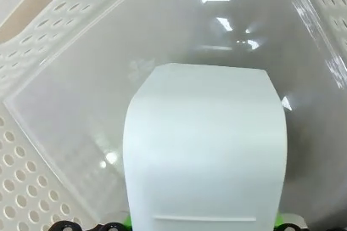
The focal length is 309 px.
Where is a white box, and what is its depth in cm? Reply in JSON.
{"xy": [205, 145], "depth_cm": 7.7}
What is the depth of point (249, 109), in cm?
8.2
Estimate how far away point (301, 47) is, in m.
0.139
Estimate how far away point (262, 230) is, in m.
0.083
